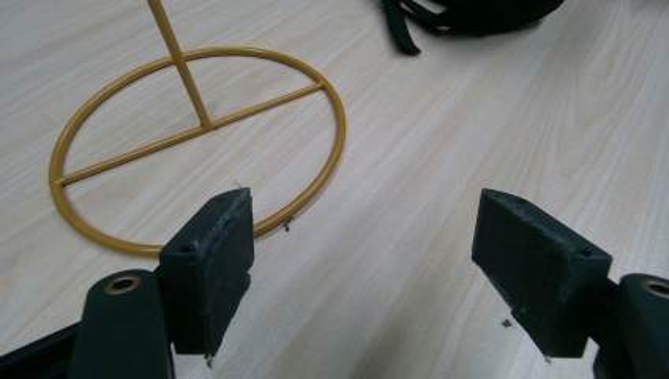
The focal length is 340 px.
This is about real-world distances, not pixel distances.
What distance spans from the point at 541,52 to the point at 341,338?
23.5 cm

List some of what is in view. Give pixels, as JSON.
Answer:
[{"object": "wire stand", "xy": [205, 127]}]

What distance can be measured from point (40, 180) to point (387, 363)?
194 millimetres

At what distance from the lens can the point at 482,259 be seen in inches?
3.81

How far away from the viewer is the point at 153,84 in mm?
224

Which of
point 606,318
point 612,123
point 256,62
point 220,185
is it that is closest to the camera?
point 606,318

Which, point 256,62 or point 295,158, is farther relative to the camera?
point 256,62

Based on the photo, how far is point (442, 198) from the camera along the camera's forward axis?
0.551 ft

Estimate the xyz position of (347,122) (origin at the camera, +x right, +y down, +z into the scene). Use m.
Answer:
(0.008, -0.039, 0.200)

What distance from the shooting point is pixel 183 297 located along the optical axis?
2.66 inches

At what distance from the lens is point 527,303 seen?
78 mm

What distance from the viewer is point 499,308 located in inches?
5.35

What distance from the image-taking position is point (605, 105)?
0.206 m

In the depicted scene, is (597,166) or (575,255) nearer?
(575,255)

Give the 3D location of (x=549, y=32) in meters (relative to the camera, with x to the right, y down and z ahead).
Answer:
(0.161, -0.118, 0.254)

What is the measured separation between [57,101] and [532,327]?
0.275 metres

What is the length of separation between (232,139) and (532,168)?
0.162 meters

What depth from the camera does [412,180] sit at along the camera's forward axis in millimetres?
174
